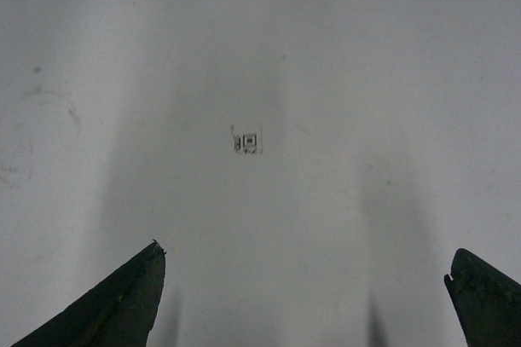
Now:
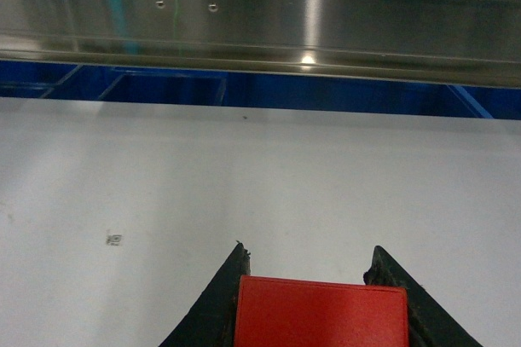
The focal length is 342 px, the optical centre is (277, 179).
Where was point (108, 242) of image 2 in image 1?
[238, 148]
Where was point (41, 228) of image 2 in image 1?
[124, 130]
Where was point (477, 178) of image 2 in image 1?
out of view
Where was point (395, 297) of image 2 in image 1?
on the gripper
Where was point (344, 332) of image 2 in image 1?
moved
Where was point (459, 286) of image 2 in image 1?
out of view
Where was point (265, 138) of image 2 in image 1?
out of view
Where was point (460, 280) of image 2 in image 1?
out of view
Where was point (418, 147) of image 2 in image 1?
out of view
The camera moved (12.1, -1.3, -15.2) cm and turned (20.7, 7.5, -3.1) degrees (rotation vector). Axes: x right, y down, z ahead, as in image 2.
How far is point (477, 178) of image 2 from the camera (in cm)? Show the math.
Match in image 1: out of view, so can't triangulate
Depth ≈ 44.1 cm
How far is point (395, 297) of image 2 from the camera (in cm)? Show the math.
Match in image 1: it moves with the camera, so can't triangulate
Depth ≈ 7.8 cm
